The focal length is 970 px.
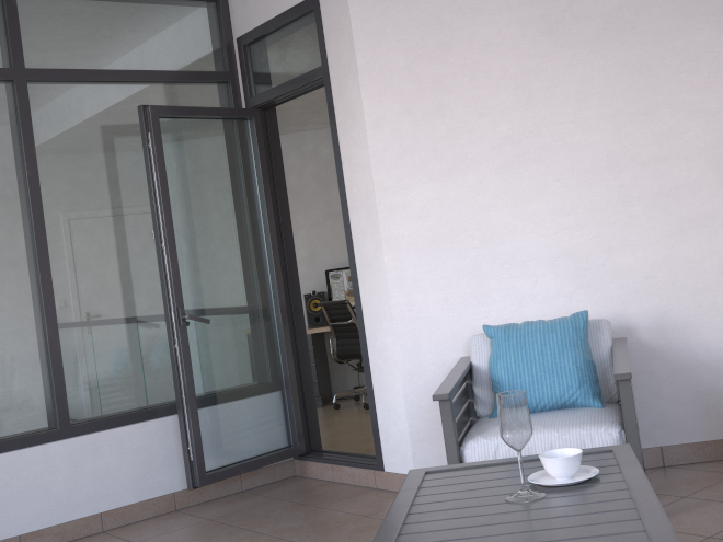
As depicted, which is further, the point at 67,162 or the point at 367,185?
the point at 67,162

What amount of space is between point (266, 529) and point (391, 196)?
1690mm

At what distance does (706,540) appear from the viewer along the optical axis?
11.4 feet

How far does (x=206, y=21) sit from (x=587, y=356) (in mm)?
3044

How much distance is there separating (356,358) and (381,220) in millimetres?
4231

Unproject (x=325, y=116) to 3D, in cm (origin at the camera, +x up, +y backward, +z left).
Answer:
(144, -905, 33)

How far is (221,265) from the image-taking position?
5407 mm

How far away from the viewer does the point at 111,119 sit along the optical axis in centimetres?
535

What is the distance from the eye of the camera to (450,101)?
4.75 metres

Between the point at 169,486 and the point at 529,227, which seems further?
the point at 169,486

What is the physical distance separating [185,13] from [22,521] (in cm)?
288

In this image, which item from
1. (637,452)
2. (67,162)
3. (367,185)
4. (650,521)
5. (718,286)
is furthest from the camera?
(67,162)

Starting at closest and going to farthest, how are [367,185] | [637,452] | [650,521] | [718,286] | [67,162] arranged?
1. [650,521]
2. [637,452]
3. [718,286]
4. [367,185]
5. [67,162]

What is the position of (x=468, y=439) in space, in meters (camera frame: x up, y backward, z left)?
(-0.69, -4.01, -0.44)

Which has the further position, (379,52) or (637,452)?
(379,52)

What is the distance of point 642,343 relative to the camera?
4.62 m

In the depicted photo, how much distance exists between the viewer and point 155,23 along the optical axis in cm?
554

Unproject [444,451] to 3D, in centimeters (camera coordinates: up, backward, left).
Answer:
(-89, -480, -41)

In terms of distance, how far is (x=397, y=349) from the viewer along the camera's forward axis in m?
4.83

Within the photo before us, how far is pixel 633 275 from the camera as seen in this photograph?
462cm

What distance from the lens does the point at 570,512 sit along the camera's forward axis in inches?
95.1

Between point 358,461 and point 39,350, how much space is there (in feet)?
5.68

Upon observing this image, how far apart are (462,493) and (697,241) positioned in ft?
7.69
